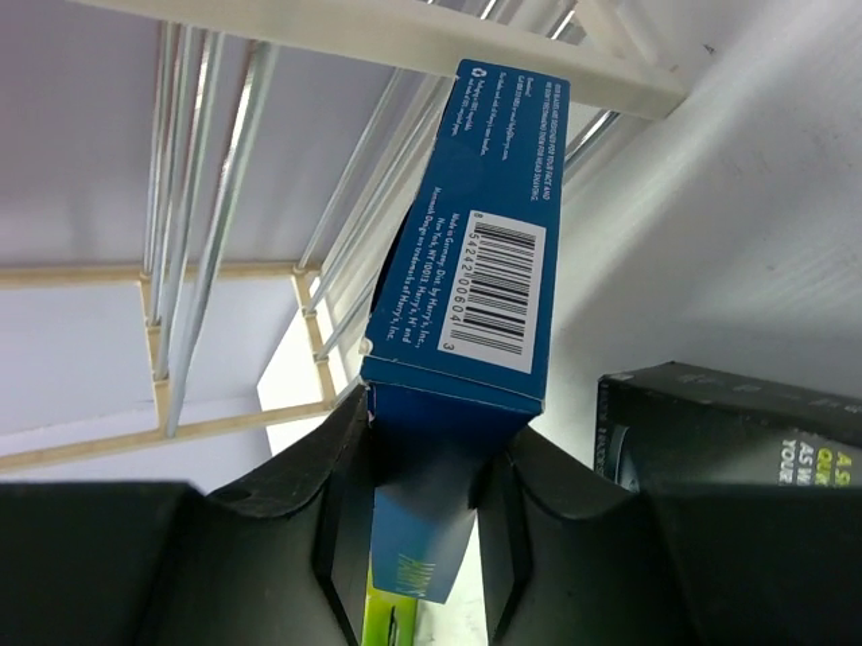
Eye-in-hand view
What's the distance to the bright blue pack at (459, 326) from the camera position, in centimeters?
It's 9.5 cm away.
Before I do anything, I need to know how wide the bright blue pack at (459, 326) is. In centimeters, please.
3.2 cm or so.
